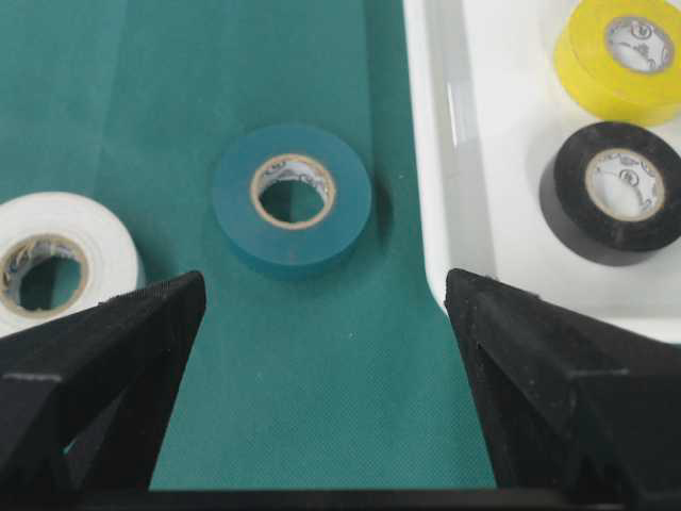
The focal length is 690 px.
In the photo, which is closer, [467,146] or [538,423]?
[538,423]

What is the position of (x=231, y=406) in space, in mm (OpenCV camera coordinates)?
(-43, 58, 284)

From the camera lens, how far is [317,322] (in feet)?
0.985

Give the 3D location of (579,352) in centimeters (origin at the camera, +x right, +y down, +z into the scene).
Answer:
(3.4, 1.2, 9.7)

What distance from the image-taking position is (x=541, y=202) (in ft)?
1.072

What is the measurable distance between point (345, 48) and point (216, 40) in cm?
6.6

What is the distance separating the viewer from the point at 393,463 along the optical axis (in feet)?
0.920

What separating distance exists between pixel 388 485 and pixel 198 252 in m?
0.129

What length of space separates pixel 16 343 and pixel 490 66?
0.994 feet

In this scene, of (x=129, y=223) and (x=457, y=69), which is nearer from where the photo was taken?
(x=129, y=223)

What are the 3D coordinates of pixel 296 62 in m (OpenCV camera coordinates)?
(-0.020, -0.102, 0.350)

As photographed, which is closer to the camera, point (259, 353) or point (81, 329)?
point (81, 329)

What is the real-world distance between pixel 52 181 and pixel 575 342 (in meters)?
0.274

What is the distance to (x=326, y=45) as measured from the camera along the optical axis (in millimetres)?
355

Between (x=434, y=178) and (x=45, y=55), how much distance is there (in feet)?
0.669

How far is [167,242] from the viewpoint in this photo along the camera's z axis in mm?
309

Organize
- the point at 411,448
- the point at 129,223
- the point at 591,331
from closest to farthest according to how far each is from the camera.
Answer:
1. the point at 591,331
2. the point at 411,448
3. the point at 129,223

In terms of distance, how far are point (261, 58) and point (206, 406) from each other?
0.578 feet

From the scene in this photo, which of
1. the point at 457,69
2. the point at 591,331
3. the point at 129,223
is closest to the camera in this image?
the point at 591,331

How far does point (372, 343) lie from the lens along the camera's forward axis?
0.979 feet

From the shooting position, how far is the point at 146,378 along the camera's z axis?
130 millimetres

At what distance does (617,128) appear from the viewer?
0.323 metres

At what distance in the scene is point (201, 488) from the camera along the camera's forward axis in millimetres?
271
